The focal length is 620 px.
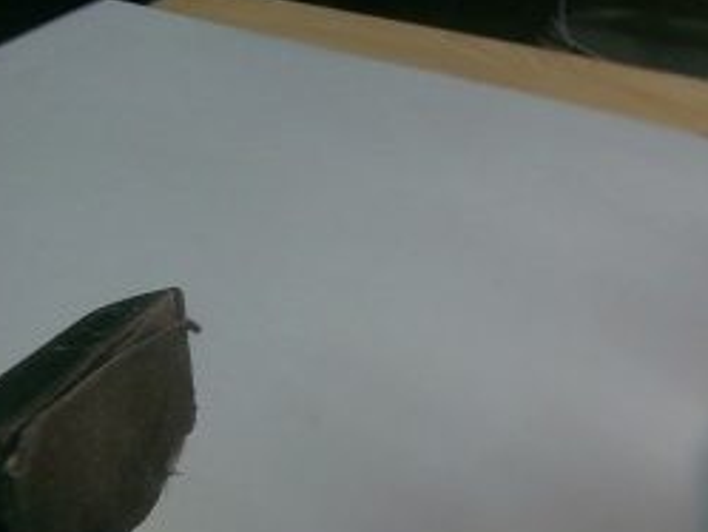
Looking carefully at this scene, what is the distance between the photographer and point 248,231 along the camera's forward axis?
0.32 metres

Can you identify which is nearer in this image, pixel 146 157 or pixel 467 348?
pixel 467 348

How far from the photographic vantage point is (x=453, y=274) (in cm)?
27.7

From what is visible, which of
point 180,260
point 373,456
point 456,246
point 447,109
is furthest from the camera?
point 447,109

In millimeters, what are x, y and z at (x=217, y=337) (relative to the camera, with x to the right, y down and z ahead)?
(-58, 31, 275)

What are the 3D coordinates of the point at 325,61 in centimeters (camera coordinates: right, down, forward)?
(-1.9, -14.5, 44.8)

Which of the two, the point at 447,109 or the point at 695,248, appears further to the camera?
the point at 447,109

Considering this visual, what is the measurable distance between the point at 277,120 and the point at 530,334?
8.92 inches

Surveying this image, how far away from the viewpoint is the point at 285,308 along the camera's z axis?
0.28m

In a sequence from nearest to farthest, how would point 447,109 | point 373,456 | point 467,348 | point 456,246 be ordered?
point 373,456 → point 467,348 → point 456,246 → point 447,109

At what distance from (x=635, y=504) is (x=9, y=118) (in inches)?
17.92

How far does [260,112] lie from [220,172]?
0.06 meters

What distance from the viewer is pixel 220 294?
11.57 inches

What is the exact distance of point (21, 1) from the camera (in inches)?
35.93

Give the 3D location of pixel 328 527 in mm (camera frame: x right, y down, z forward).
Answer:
(-8, 87, 205)

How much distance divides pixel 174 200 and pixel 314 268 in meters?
0.10

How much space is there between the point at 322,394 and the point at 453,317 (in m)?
0.06

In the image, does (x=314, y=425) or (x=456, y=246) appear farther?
(x=456, y=246)

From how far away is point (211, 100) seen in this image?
431mm

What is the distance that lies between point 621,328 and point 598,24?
1798 millimetres

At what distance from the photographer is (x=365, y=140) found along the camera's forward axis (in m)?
0.37

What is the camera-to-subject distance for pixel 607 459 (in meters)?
0.20

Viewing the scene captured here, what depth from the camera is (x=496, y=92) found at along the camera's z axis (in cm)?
38.3
